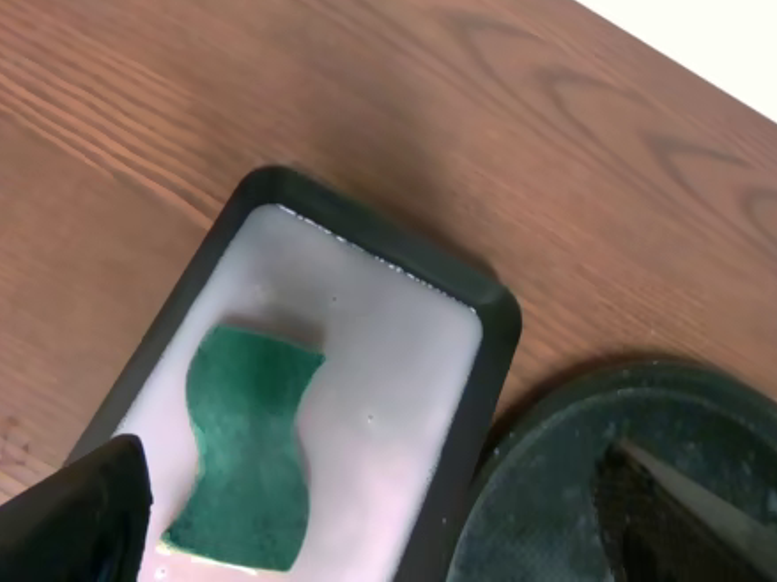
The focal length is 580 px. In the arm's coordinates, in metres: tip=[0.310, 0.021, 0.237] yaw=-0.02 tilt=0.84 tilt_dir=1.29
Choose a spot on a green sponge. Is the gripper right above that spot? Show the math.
Green sponge: at (239, 522)
Spot straight below the gripper: (246, 469)
Offset right in the image ≈ -0.002 m
Offset up in the image ≈ -0.024 m
Image right, in the arm's axes = (cos(yaw), sin(yaw)) = (cos(-0.02), sin(-0.02)) = (1.000, -0.020)
Image up, in the arm's axes = (-sin(yaw), cos(yaw)) = (0.020, 1.000)
Move = offset right × image right + offset up × image up = -0.002 × (1.000, -0.020) + (-0.024) × (0.020, 1.000) = (-0.002, -0.024) m
Goal = tip + move = (0.310, 0.021) + (-0.002, -0.024) = (0.308, -0.003) m
Distance to move = √((-0.002)² + (-0.024)²) = 0.024 m
Lined up (within 0.02 m)? 0.024 ≥ 0.02, so no
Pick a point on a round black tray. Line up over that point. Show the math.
Round black tray: at (715, 430)
Spot straight below the gripper: (246, 469)
Offset right in the image ≈ 0.320 m
Offset up in the image ≈ 0.029 m
Image right, in the arm's axes = (cos(yaw), sin(yaw)) = (cos(-0.02), sin(-0.02)) = (1.000, -0.020)
Image up, in the arm's axes = (-sin(yaw), cos(yaw)) = (0.020, 1.000)
Move = offset right × image right + offset up × image up = 0.320 × (1.000, -0.020) + 0.029 × (0.020, 1.000) = (0.321, 0.023) m
Goal = tip + move = (0.310, 0.021) + (0.321, 0.023) = (0.631, 0.044) m
Distance to move = √(0.321² + 0.023²) = 0.322 m
Lined up to begin with (within 0.02 m)? 0.322 ≥ 0.02, so no
